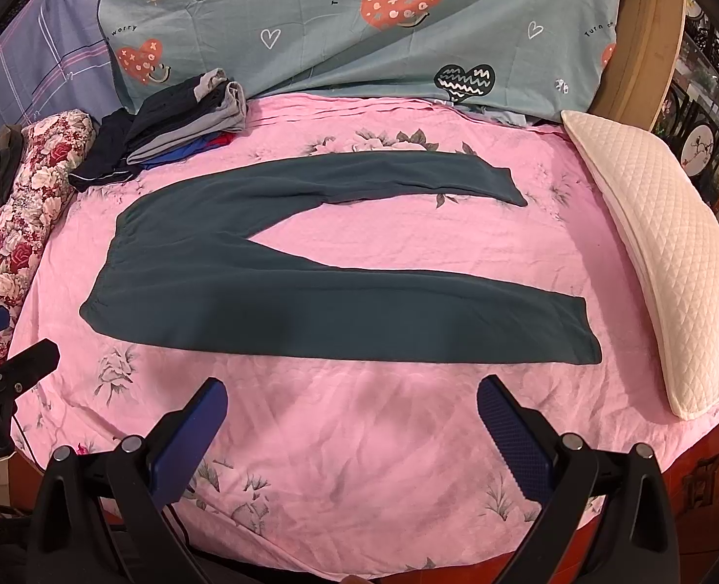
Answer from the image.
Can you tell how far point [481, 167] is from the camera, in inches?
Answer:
18.8 in
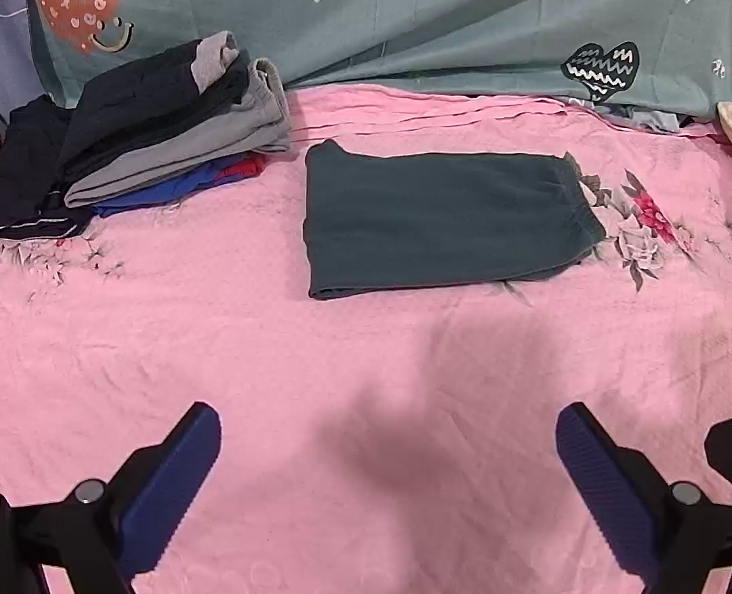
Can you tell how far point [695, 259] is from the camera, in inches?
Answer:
15.3 in
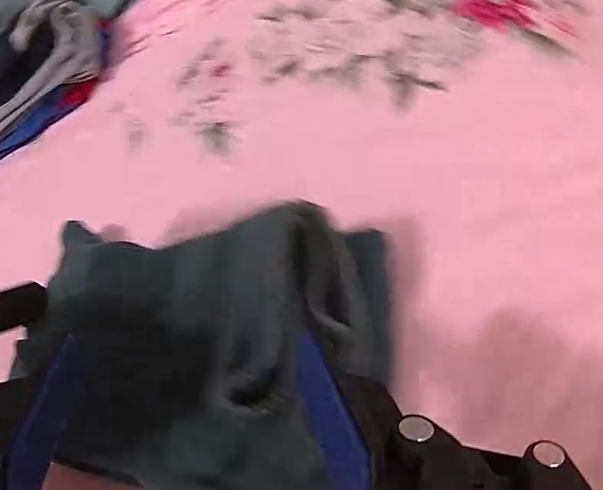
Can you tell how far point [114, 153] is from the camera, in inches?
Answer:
17.2 in
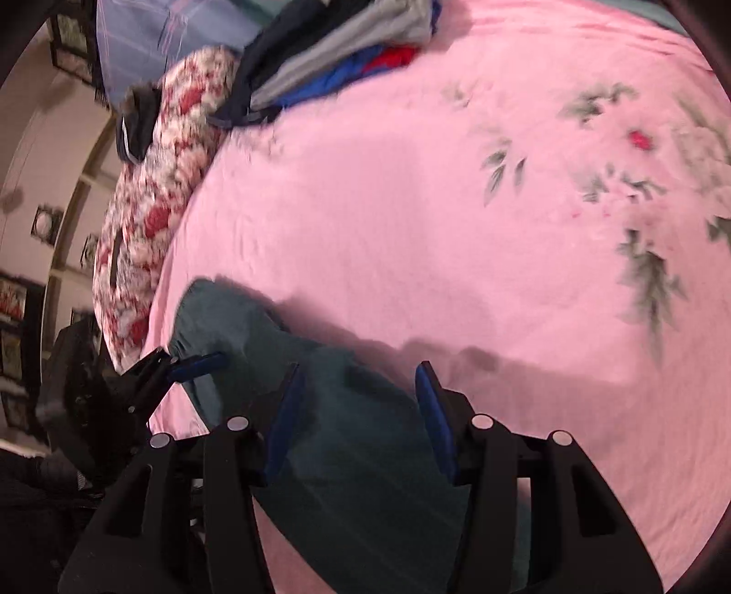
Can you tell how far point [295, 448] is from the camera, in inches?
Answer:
6.6 in
